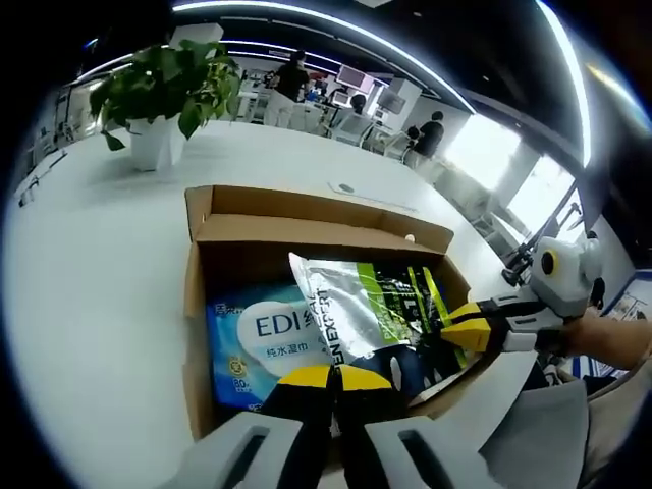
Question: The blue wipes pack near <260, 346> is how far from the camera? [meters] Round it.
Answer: 0.15 m

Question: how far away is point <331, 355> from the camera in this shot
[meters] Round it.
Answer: 0.12 m

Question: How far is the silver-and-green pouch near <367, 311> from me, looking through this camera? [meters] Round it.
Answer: 0.15 m

